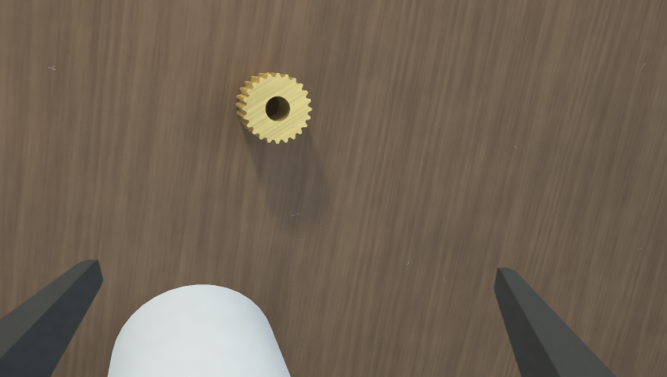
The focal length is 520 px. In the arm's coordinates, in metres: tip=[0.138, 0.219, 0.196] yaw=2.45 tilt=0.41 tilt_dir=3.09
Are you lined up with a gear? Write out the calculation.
Gear: at (285, 112)
Where the gripper would land: (226, 161)
Offset right in the picture ≈ 0.024 m
Offset up in the picture ≈ 0.023 m
Picture right, in the arm's axes = (cos(yaw), sin(yaw)) = (cos(2.45), sin(2.45)) = (-0.770, 0.638)
Picture up, in the arm's axes = (-sin(yaw), cos(yaw)) = (-0.638, -0.770)
Move = offset right × picture right + offset up × picture up = 0.024 × (-0.770, 0.638) + 0.023 × (-0.638, -0.770) = (-0.033, -0.002) m
Target = tip + move = (0.138, 0.219) + (-0.033, -0.002) = (0.105, 0.217) m
Distance to move = √((-0.033)² + (-0.002)²) = 0.033 m
Lined up (within 0.02 m)? 0.033 ≥ 0.02, so no
